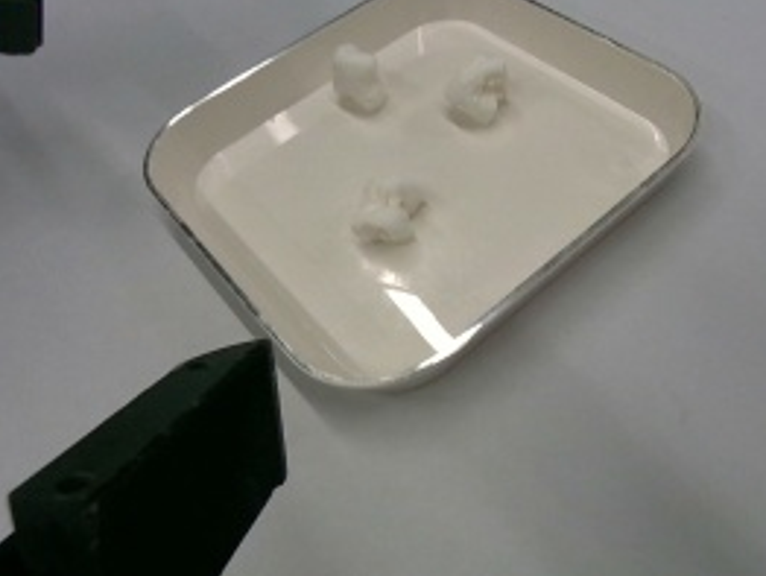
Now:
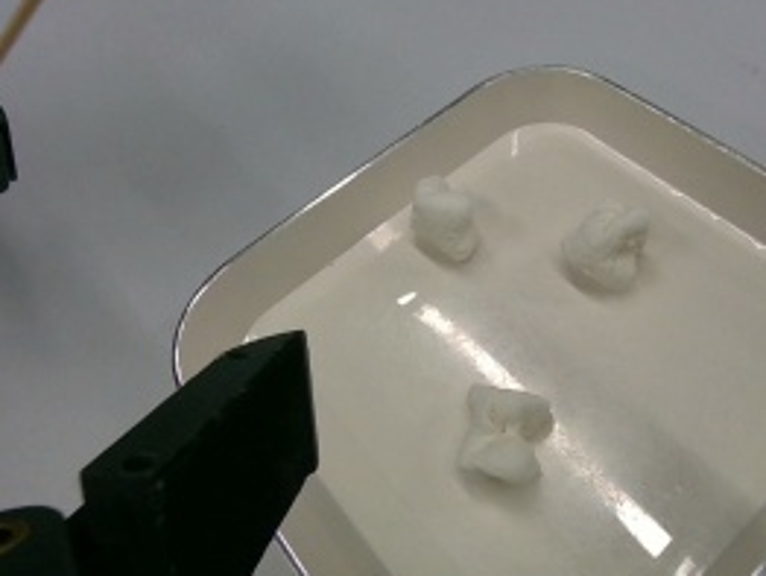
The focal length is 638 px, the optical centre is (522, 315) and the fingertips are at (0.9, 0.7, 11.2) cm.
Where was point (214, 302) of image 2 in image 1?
[182, 135]
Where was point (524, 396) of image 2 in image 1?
[403, 182]
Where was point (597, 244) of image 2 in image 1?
[466, 83]
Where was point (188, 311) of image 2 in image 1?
[161, 134]
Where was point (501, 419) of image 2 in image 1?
[385, 193]
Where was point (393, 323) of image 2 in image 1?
[317, 153]
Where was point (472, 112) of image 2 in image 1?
[385, 7]
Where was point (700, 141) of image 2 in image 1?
[550, 16]
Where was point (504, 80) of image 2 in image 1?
out of view
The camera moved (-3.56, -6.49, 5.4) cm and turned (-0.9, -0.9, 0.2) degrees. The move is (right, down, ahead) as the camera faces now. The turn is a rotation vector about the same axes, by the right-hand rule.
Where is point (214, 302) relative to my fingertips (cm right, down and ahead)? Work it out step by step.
Same point in image 1: (182, 135)
Lens distortion: small
Corrected for the turn = (182, 135) rotated by (0.9, 0.9, -0.2) degrees = (193, 127)
Shift in y = 127 − 302 = -175 px
Pixels from centre = 127 − 315 = -188 px
Depth = (focal length × move down − pixels from centre × move ahead) / shift = (638 × (-6.49) − (-188) × 5.4) / (-175) = (-4140.62 − (-1015.2)) / (-175) = -3125.42 / (-175) = 17.9 cm
Right of the camera = (x − centre x) × depth / focal length = (214 − 522) × 17.9 / 638 = -8.6 cm
Down from the camera = (y − centre y) × depth / focal length = (302 − 315) × 17.9 / 638 = -0.4 cm
From the fingertips = (right, down, depth) − fingertips = (-8.6, -0.4, 17.9) − (0.9, 0.7, 11.2) = (-9.5, -1.1, 6.7) cm
Would the fingertips close on that exact spot? no
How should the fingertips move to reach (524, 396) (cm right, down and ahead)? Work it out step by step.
Same point in image 1: (403, 182)
Lens distortion: small
Corrected for the turn = (403, 182) rotated by (0.9, 0.9, -0.2) degrees = (412, 172)
Shift in y = 172 − 396 = -224 px
Pixels from centre = 172 − 315 = -143 px
Depth = (focal length × move down − pixels from centre × move ahead) / shift = (638 × (-6.49) − (-143) × 5.4) / (-224) = (-4140.62 − (-772.2)) / (-224) = -3368.42 / (-224) = 15.0 cm
Right of the camera = (x − centre x) × depth / focal length = (524 − 522) × 15.0 / 638 = 0.0 cm
Down from the camera = (y − centre y) × depth / focal length = (396 − 315) × 15.0 / 638 = 1.9 cm
From the fingertips = (right, down, depth) − fingertips = (0.0, 1.9, 15.0) − (0.9, 0.7, 11.2) = (-0.9, 1.2, 3.8) cm
Would the fingertips close on that exact spot? no
